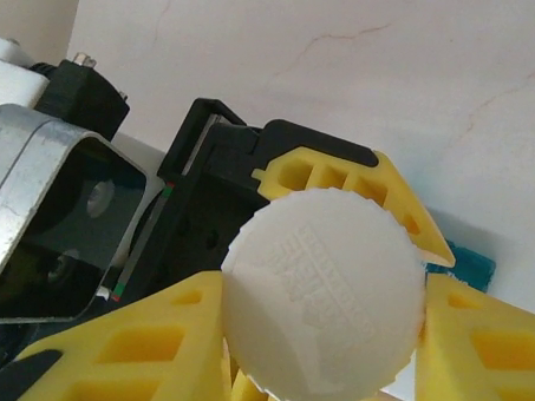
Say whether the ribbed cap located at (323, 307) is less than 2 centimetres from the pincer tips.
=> Yep
